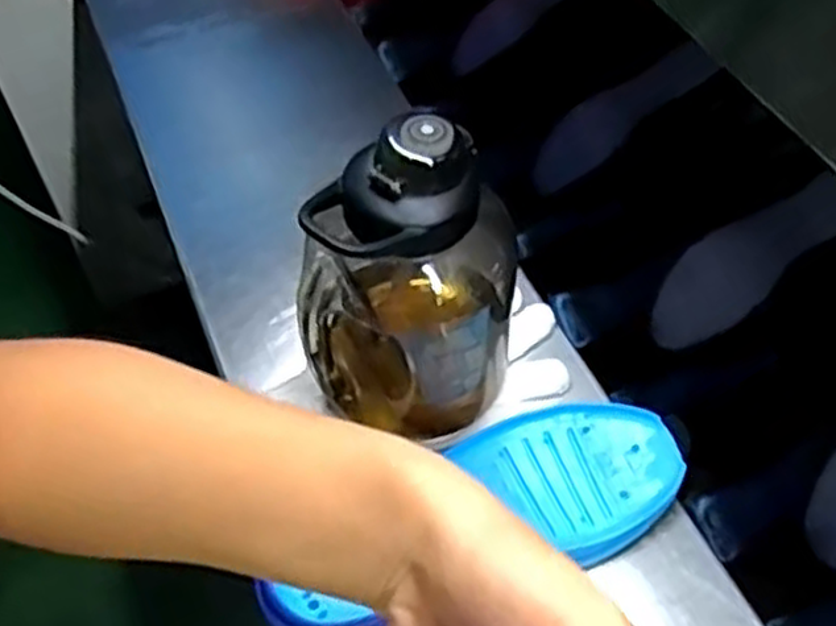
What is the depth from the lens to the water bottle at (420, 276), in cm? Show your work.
Edge pixels: (422, 110), (414, 441)
True size across the line of sight ≈ 20.3 cm
Size in pixels = √((422 − 414)² + (441 − 110)²) = 331 px
Focal length ≈ 900 px
Distance = focal length × true size ÷ size in pixels = 900 × 20.3 ÷ 331 = 55.2 cm
